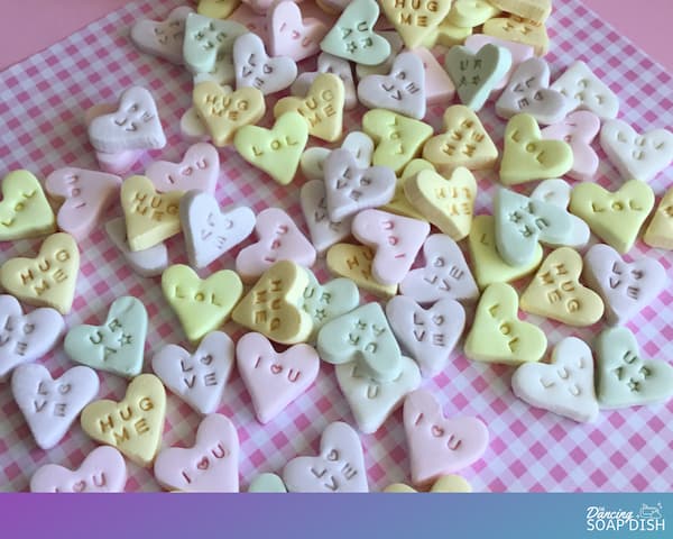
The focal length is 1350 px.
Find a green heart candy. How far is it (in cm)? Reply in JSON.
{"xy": [112, 339], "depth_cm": 36.7}
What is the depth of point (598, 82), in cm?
41.8
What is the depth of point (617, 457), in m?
0.358
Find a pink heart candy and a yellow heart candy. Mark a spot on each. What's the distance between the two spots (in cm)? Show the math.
Pink heart candy: pixel (440, 438), depth ≈ 35.5 cm
Yellow heart candy: pixel (130, 420), depth ≈ 35.5 cm
Difference across the image ≈ 8.1 cm
Depth difference = 35.5 − 35.5 = 0.0 cm
Total distance = √(difference across the image² + depth difference²) = √(8.1² + 0.0²) = 8.1 cm
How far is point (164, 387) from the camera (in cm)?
36.3
